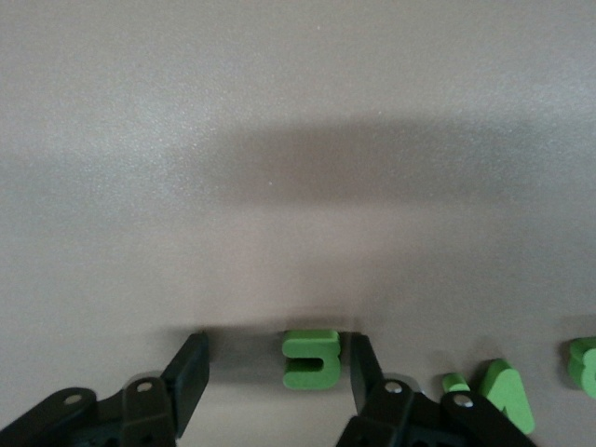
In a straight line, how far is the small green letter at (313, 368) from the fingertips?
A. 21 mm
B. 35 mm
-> A
